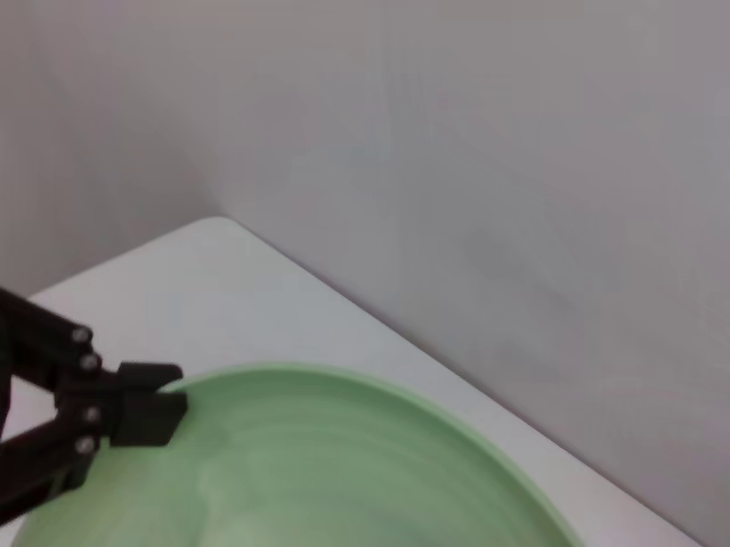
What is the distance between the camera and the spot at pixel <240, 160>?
about 61.7cm
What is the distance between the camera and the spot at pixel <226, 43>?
about 52.7cm
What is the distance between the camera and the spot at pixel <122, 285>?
about 64.4cm
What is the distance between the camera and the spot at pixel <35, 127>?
about 89.9cm
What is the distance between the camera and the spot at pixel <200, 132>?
about 64.8cm
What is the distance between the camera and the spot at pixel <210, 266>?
about 66.3cm
